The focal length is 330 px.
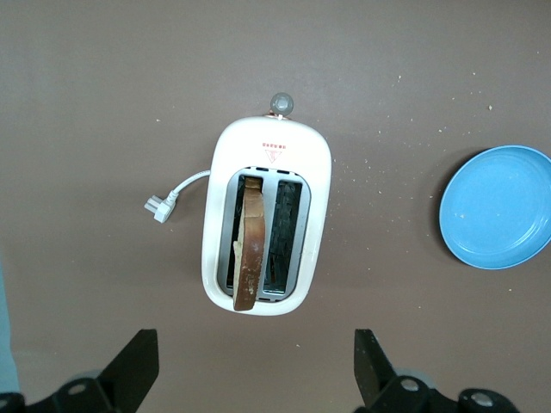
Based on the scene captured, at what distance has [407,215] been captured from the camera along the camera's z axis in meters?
0.532

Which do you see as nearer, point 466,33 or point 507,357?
point 466,33

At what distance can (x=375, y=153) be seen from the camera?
1.664 feet

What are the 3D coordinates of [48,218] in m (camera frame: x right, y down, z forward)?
(-0.351, 0.013, 0.506)

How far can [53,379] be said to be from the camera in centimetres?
57.4

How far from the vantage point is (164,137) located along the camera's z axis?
1.593 feet

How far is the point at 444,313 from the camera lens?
22.72 inches

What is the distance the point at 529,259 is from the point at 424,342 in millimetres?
227

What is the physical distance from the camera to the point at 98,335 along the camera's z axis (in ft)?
1.828

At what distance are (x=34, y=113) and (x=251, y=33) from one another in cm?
32.7

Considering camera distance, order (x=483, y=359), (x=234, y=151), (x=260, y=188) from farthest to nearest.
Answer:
(x=483, y=359), (x=260, y=188), (x=234, y=151)

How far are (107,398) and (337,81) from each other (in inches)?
18.53

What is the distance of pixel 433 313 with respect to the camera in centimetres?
57.6

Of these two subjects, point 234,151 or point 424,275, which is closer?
point 234,151

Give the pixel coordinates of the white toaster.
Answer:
[269,227]

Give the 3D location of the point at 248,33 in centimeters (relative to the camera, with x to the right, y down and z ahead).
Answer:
(-4.1, -24.5, 46.0)

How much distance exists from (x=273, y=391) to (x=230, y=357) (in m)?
0.104

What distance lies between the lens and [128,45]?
45.5cm
